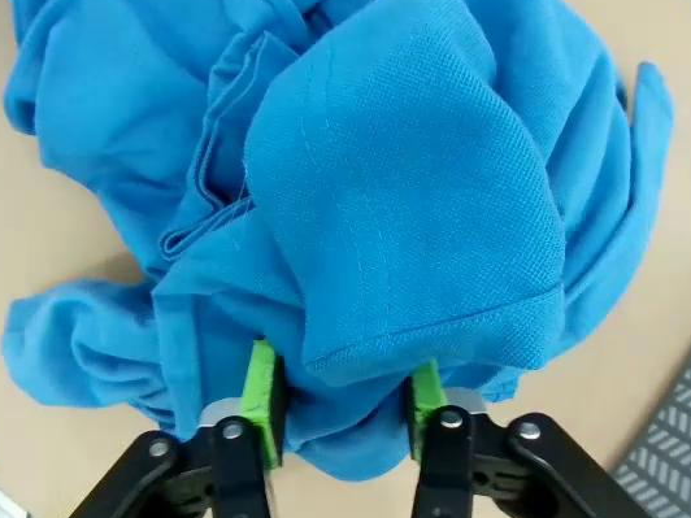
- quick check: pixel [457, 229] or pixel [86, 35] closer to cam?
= pixel [457, 229]
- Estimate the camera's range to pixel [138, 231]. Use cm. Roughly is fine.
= 17
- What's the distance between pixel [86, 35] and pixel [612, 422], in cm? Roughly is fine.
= 35
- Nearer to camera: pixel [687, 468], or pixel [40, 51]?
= pixel [40, 51]
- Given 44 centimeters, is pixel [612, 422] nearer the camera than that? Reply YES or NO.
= YES
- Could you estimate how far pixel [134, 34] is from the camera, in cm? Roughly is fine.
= 14
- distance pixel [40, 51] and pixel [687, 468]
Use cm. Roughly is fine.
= 39
